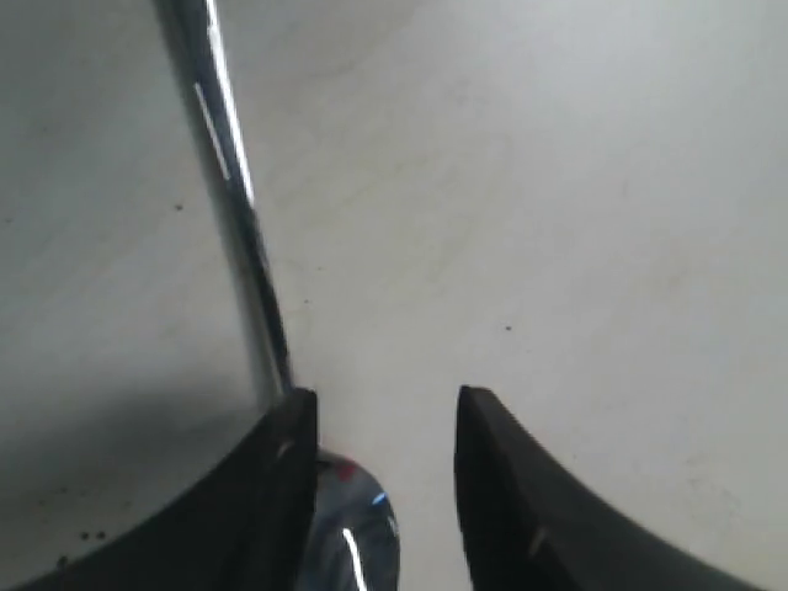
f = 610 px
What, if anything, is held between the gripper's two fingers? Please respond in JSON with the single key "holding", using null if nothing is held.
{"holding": null}

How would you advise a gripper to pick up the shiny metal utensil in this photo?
It is advisable to grasp it gently by its slender handle, as the smooth metal may slip.

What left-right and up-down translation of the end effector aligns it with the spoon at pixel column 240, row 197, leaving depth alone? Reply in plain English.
Relative to where the gripper currently aims, the spoon at pixel column 240, row 197 lies 1.3 inches left and 1.6 inches up.

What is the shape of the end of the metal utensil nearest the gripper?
That end is rounded.

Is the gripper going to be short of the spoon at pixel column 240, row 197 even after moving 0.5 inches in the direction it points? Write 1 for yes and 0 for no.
1

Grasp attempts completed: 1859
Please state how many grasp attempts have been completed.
A total of 1859 grasp attempts have been completed.

